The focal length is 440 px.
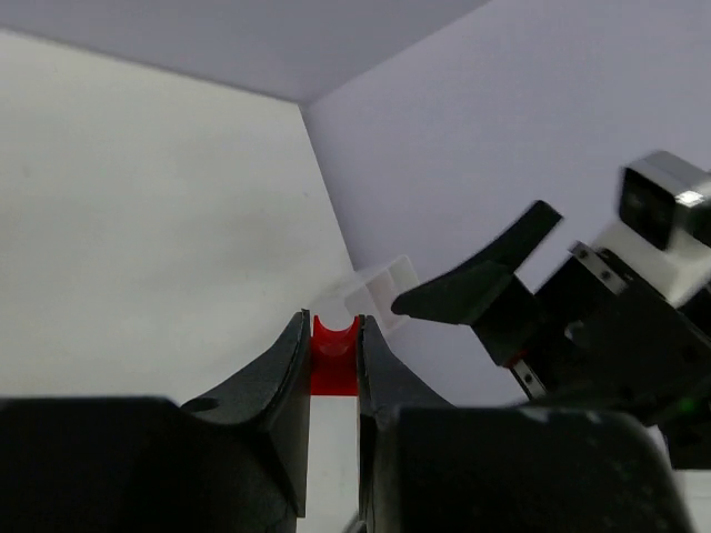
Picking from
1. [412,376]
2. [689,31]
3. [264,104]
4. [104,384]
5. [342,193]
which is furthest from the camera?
[342,193]

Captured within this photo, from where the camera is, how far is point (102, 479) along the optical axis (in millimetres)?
30

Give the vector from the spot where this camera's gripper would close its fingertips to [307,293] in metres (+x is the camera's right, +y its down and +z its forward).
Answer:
(-0.071, 0.022, 0.563)

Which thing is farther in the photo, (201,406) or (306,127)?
(306,127)

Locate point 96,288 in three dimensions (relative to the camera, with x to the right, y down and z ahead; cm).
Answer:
(-25.5, 1.9, 42.6)

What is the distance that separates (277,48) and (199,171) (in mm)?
218

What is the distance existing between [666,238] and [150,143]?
1.737 feet

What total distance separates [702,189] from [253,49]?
573 millimetres

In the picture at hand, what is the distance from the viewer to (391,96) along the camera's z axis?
2.627ft

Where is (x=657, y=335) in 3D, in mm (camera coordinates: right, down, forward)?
(150, 33, 212)

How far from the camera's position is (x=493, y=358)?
0.956ft

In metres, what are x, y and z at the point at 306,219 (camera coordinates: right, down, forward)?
(-0.084, -0.088, 0.766)

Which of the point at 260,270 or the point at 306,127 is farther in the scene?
the point at 306,127

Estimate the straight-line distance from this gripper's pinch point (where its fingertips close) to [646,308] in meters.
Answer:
0.173

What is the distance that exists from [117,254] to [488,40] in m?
0.645

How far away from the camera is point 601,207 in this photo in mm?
683

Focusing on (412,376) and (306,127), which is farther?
(306,127)

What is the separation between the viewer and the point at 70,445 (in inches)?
1.23

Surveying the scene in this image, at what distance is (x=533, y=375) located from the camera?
271 millimetres

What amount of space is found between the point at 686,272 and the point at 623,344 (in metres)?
0.052

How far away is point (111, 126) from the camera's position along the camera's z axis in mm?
489

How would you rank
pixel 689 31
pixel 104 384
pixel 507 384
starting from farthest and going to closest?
1. pixel 507 384
2. pixel 689 31
3. pixel 104 384

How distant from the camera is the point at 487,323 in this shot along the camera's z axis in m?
0.299

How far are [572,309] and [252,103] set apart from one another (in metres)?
0.632

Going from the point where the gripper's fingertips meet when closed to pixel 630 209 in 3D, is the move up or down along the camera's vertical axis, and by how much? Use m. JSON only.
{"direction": "up", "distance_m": 0.052}

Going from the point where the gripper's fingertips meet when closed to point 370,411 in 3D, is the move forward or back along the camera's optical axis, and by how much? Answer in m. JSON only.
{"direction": "back", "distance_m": 0.079}

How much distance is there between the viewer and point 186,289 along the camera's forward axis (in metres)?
0.516
